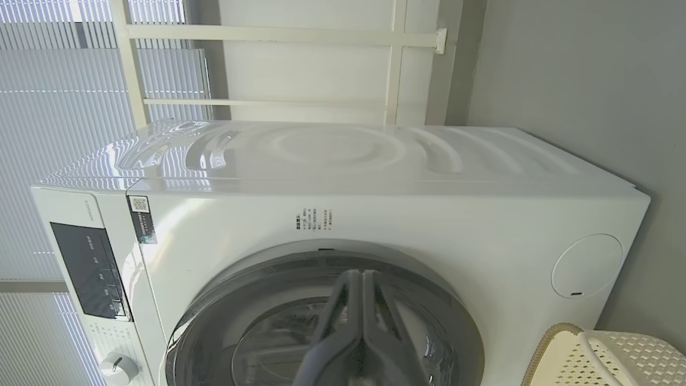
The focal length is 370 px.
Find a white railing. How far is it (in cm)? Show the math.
Pixel: (396, 39)
Opposite edges: (116, 37), (445, 32)
Apparent size = √((445 - 116)² + (37 - 32)²) = 329 px
Real size ≈ 92.1 cm
Distance = focal length · real size / apparent size = 370 · 92.1 / 329 = 103.6 cm
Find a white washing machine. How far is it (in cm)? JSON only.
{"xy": [213, 218], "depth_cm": 44.7}
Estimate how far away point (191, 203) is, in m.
0.435
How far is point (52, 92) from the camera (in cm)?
108.3
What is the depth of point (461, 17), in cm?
105.7
